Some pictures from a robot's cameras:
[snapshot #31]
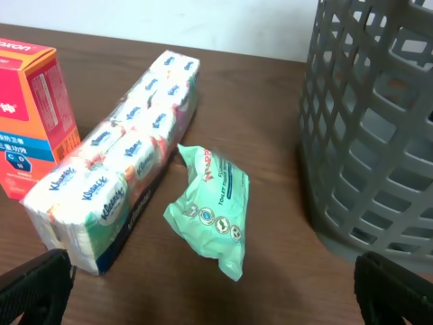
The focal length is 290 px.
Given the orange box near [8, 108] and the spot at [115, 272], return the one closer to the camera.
Between the orange box near [8, 108] and the spot at [115, 272], the one closer to the camera is the orange box near [8, 108].
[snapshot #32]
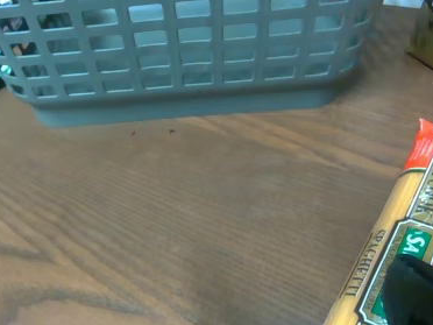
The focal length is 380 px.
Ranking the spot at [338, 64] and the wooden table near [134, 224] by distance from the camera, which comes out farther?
Of the two, the spot at [338, 64] and the wooden table near [134, 224], the farther is the spot at [338, 64].
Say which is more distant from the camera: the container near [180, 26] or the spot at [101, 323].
Between the container near [180, 26] and the spot at [101, 323], the object deeper in the scene is the container near [180, 26].
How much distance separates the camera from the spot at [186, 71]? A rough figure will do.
From the lens, the spot at [186, 71] is about 13 inches away.
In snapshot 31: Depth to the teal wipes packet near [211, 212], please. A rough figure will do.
From where the picture was taken, the teal wipes packet near [211, 212] is about 9 inches away.
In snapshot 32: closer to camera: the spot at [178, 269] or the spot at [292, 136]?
Comparing how far the spot at [178, 269] and the spot at [292, 136] are from the camera, the nearer is the spot at [178, 269].
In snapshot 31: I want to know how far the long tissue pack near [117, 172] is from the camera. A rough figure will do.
From the lens, the long tissue pack near [117, 172] is about 9 inches away.
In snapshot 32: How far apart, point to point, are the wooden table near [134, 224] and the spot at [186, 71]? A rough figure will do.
A straight line from the wooden table near [134, 224] to the spot at [186, 71] would be 6 inches long.
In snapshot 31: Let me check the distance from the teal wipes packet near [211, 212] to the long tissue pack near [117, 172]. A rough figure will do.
The teal wipes packet near [211, 212] and the long tissue pack near [117, 172] sit about 3 inches from each other.
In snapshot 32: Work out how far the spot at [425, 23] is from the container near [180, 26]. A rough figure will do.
Measured point to point, the spot at [425, 23] and the container near [180, 26] are 11 inches apart.
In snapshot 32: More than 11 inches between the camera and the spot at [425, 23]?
yes
